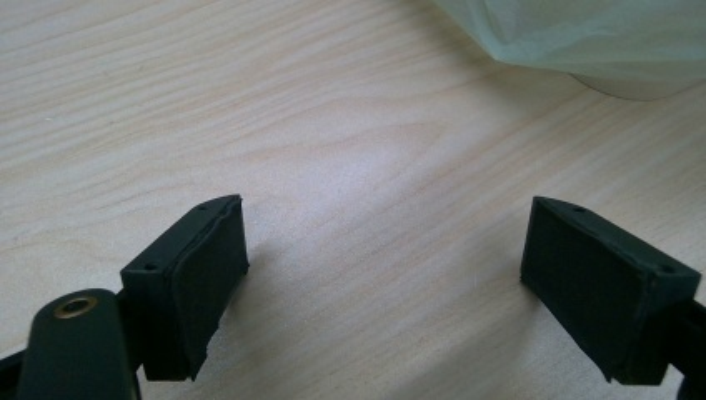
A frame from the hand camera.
Looking through the camera, point x=432, y=242 is about 0.108 metres away.
Of the pair point x=601, y=244 and point x=208, y=94, the one farther out is point x=208, y=94.
Point x=227, y=65 sits 0.142 metres from the camera.
In camera coordinates, point x=646, y=235 has a depth of 0.107 metres.
The image puts point x=438, y=154 at a depth of 0.122 metres.
